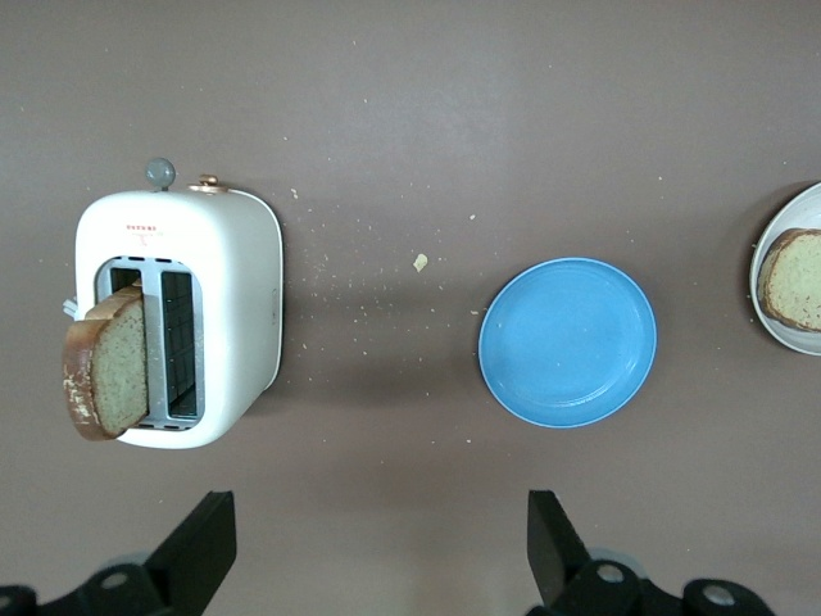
Operator: If you measured both the slice and the blue plate at (568,330), which would turn out narrower?
Robot: the slice
Operator: camera-relative depth of the blue plate at (568,330) versus the slice: closer or farther?
Robot: farther
Operator: Tell me whether the blue plate at (568,330) is left or right of the slice in the image.
Robot: right
